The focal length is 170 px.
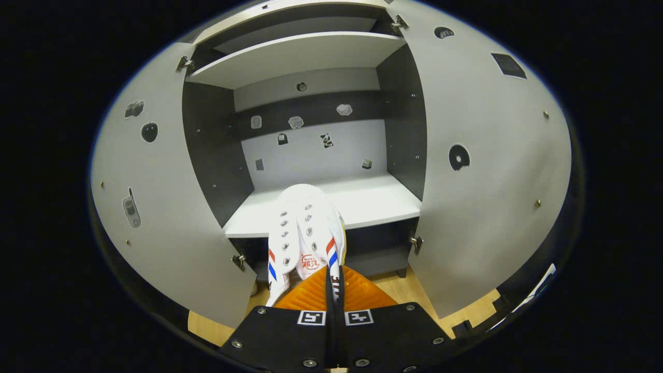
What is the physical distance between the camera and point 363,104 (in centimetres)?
60.1

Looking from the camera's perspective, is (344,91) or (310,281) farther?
(344,91)

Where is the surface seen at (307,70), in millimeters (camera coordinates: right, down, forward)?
(-101, -560, 499)

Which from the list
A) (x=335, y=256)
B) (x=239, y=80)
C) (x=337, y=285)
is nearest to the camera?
(x=337, y=285)

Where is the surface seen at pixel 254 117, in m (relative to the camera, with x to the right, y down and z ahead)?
(-0.339, -0.361, 0.594)

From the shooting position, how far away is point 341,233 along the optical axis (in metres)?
0.161

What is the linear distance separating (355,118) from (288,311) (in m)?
0.712

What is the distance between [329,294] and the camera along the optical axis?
9.2 cm

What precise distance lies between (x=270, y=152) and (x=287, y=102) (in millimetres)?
261

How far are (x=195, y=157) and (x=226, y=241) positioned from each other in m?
0.315

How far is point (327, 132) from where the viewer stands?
652 millimetres

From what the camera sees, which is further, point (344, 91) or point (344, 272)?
point (344, 91)

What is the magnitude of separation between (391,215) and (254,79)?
30.68 inches

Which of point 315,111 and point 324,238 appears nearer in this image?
point 324,238

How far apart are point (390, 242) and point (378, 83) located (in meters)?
0.810

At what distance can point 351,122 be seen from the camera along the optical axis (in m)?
0.636

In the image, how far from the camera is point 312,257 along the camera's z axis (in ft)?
0.507

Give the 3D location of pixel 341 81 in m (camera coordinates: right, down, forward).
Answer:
(0.037, -0.508, 0.536)

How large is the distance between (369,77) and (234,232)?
842 mm

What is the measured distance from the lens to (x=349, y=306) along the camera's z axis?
0.078m

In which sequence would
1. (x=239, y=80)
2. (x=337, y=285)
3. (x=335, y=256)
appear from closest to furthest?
(x=337, y=285)
(x=335, y=256)
(x=239, y=80)

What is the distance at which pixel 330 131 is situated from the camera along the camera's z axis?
2.136ft

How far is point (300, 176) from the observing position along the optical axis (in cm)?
75.0
